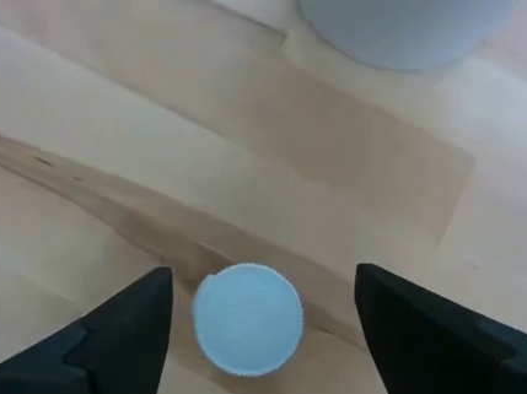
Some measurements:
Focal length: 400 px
| gripper opening for the round white cap located at (247, 318) | 0.026 m. |
